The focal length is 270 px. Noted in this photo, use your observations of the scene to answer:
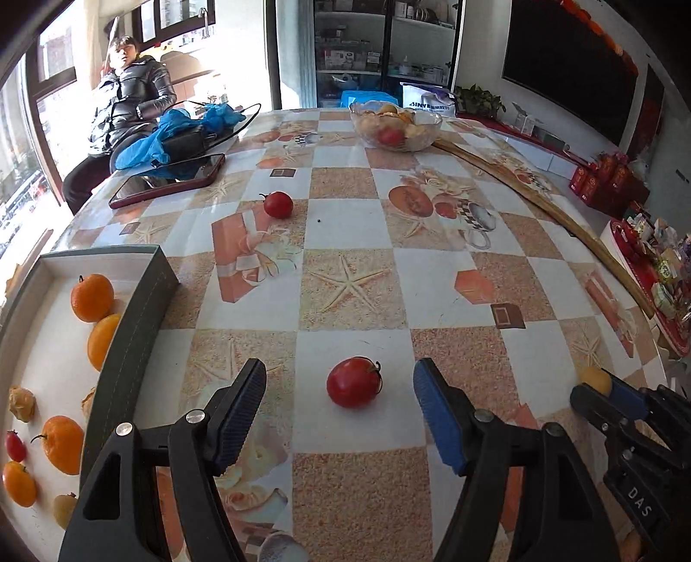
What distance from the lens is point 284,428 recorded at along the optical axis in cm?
11.3

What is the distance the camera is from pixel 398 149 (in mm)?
290

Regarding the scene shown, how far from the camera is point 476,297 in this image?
163 mm

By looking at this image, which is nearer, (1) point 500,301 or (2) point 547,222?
(1) point 500,301

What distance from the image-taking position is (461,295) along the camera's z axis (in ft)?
0.537

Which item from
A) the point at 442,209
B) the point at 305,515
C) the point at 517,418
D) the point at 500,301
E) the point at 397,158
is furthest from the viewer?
the point at 397,158

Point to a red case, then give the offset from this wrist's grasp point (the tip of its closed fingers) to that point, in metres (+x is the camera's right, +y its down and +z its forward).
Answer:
(169,180), offset (-0.202, -0.170, 0.117)

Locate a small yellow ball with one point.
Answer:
[595,381]

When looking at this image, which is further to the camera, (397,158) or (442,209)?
(397,158)

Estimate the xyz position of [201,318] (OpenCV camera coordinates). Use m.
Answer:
(-0.085, 0.015, 0.147)

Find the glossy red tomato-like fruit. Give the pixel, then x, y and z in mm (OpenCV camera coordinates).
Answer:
(354,382), at (7, 37, 110)

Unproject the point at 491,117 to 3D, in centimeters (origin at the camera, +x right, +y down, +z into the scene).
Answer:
(120.8, -140.4, 149.6)

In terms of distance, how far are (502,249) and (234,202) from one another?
241mm

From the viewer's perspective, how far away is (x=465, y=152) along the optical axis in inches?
12.03

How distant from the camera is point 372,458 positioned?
0.106m

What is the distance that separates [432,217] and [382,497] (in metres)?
0.207

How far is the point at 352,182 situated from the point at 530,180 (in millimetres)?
279

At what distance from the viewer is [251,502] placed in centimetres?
8.9

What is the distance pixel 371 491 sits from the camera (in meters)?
0.096

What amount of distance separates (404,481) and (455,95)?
1.805 metres
